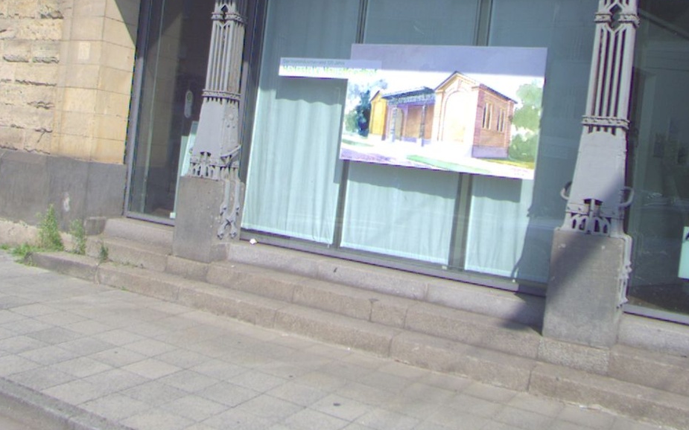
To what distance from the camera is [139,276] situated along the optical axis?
6591mm

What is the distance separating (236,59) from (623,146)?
3.43m

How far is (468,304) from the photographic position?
5.73m

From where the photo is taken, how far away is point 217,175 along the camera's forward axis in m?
6.65

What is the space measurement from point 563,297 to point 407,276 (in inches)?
55.0

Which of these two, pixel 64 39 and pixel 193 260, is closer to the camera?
pixel 193 260

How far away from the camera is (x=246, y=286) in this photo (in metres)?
6.30

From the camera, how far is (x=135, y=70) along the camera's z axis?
25.0ft

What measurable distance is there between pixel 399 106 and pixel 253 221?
75.1 inches

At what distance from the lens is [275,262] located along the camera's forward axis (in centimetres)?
656

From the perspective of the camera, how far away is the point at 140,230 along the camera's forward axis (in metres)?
7.32

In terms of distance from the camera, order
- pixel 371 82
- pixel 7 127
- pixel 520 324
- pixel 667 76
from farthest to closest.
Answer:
pixel 7 127 → pixel 667 76 → pixel 371 82 → pixel 520 324

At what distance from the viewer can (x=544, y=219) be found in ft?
19.6

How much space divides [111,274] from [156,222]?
3.30 ft

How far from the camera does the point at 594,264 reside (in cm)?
507

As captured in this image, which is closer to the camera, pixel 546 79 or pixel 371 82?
pixel 546 79

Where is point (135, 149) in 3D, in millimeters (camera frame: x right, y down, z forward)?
(-2229, -668, 7717)

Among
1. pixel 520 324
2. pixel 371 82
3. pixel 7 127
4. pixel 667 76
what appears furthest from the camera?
pixel 7 127

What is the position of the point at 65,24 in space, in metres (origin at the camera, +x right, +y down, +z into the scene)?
(-2.94, -1.94, 7.52)

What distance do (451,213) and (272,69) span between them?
2.26m

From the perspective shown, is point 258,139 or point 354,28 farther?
point 258,139

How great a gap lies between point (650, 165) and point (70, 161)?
5728 mm

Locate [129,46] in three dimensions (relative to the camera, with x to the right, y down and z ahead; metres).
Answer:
(-2.25, -1.69, 7.47)
